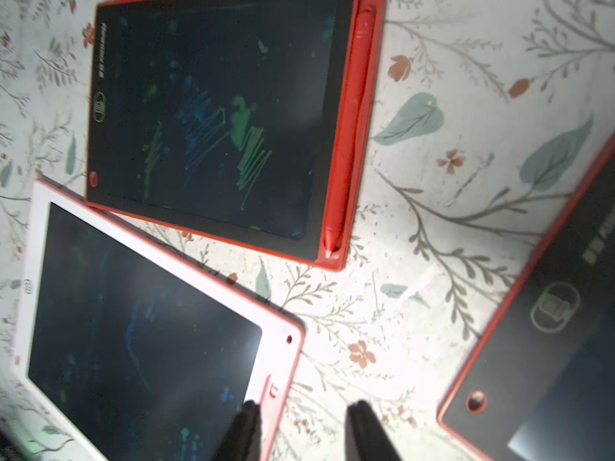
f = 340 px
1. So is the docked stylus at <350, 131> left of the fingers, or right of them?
right
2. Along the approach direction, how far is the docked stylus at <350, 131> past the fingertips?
11.1 centimetres
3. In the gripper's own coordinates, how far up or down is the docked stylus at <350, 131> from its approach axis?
up: 5.3 centimetres
